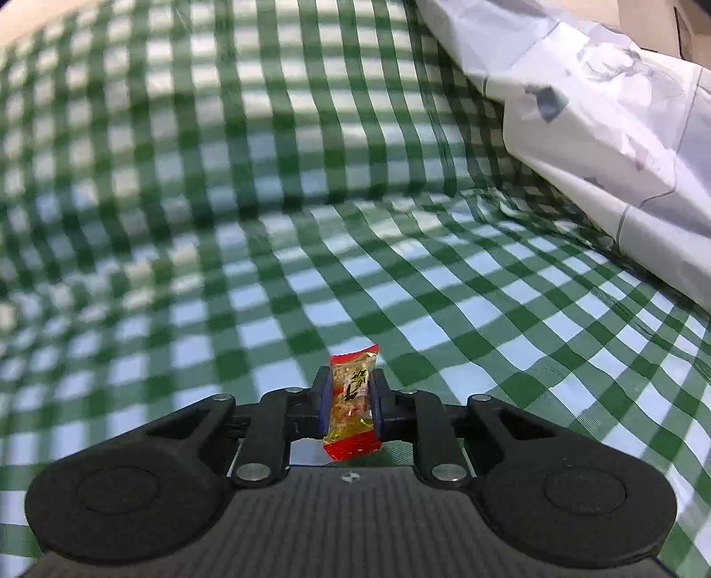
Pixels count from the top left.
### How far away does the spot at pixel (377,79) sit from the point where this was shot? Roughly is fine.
0.42 m

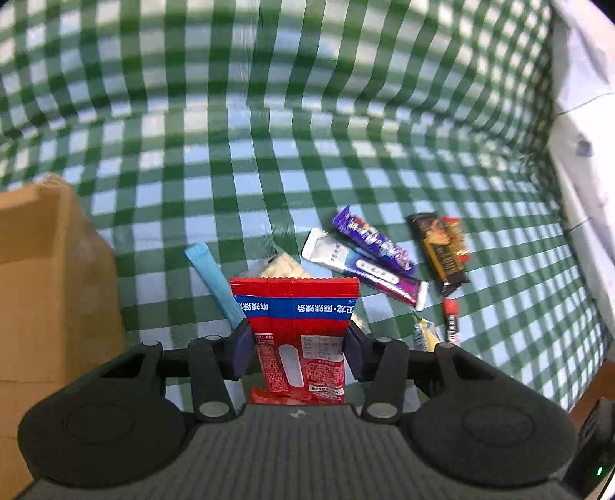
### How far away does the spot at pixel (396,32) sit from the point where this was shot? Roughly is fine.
0.31 m

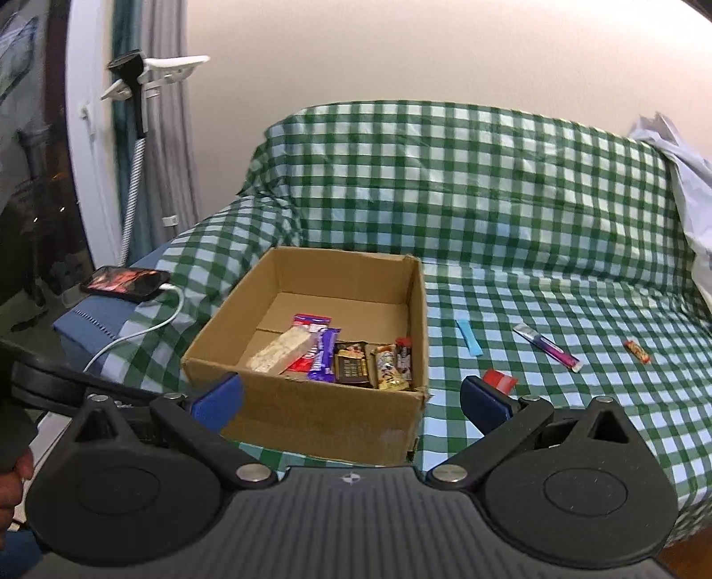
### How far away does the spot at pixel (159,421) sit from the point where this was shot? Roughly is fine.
0.07 m

